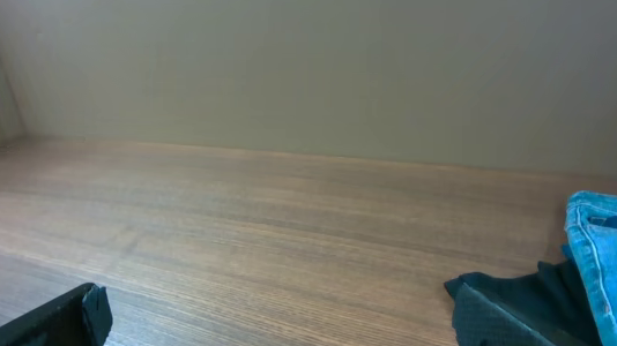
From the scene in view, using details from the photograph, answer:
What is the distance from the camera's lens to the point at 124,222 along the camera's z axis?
19.66 inches

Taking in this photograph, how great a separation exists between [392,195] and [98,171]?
0.52m

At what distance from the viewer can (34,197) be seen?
579 millimetres

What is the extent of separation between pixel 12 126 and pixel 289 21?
79.5cm

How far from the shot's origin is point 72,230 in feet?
1.59

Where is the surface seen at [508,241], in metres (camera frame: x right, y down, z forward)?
(0.219, 0.075, 0.427)

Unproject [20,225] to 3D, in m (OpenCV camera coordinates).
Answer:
(-0.410, 0.075, 0.502)

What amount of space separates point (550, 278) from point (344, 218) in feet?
0.71

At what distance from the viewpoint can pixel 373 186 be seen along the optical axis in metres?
0.55

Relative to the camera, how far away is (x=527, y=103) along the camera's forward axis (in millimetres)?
527

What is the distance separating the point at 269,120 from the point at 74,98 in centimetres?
48.6

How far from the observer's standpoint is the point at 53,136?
871 millimetres

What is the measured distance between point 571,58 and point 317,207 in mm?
371

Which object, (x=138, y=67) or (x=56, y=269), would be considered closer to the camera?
(x=56, y=269)

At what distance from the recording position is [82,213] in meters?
0.52

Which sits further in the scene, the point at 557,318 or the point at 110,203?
the point at 110,203

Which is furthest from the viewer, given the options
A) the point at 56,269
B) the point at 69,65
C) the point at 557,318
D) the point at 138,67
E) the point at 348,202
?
the point at 69,65

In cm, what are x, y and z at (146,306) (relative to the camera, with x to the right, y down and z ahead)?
(-15.8, 13.0, 35.5)

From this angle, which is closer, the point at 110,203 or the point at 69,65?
the point at 110,203

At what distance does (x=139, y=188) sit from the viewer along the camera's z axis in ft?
1.93

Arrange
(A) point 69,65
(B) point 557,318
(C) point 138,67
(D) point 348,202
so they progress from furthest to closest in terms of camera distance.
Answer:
(A) point 69,65, (C) point 138,67, (D) point 348,202, (B) point 557,318

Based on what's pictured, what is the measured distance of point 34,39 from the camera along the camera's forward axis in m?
0.77

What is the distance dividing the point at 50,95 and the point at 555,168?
39.68 inches
